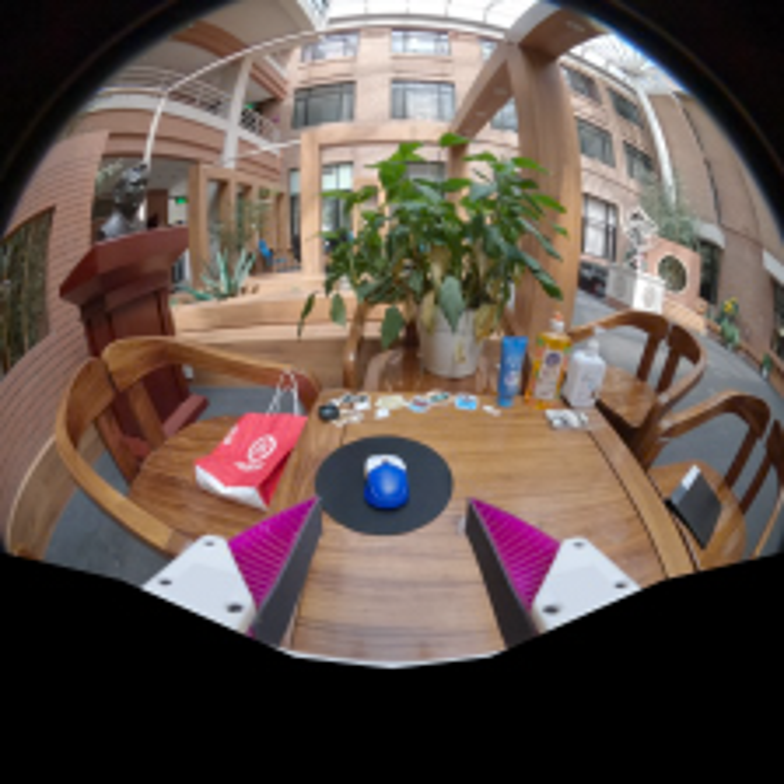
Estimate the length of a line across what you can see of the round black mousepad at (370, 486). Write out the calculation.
Real size ≈ 20.6 cm
Endpoints: (316, 486), (449, 486)
Apparent size = 449 - 316 = 133 px
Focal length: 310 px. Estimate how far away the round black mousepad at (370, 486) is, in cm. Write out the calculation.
Depth = focal length × real size / apparent size = 310 × 20.6 / 133 = 48.0 cm
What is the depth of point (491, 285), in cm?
95.8
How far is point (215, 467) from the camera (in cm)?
61.0
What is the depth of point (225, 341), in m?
1.724
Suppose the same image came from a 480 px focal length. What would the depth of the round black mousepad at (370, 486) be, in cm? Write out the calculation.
Depth = focal length × real size / apparent size = 480 × 20.6 / 133 = 74.3 cm
